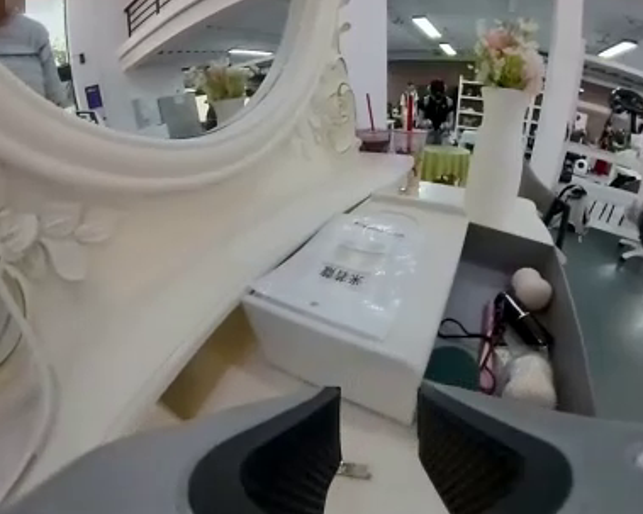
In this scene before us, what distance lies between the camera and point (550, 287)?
0.681 feet

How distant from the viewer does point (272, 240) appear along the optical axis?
25.9cm

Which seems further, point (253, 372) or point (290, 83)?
point (290, 83)

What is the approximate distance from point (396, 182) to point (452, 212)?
0.468ft

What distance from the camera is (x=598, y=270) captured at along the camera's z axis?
1239mm

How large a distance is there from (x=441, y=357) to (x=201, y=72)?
29.55 inches

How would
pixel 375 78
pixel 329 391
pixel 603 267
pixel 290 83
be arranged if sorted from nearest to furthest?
pixel 329 391, pixel 290 83, pixel 375 78, pixel 603 267

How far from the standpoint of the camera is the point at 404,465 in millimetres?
144

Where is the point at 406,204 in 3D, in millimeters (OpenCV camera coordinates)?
(112, -72, 328)

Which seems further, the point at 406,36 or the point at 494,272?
the point at 406,36

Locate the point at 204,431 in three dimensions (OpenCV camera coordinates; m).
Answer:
(-0.039, 0.054, 0.071)

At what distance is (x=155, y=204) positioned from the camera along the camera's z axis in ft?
0.773

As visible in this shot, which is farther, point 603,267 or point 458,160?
point 458,160

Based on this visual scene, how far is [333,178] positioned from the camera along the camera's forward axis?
41.4cm

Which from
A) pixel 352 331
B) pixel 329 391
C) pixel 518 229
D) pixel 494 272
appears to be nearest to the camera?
pixel 329 391

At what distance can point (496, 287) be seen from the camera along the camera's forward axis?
26.7 centimetres

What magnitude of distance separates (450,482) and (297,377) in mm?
169

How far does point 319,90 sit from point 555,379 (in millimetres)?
499

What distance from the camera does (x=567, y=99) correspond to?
1.334 metres

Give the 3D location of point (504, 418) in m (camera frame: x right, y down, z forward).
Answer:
(0.051, 0.048, 0.055)

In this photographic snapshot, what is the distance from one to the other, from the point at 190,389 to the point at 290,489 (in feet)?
0.640

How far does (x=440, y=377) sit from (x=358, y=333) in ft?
0.277

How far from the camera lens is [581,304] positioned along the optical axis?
3.425ft
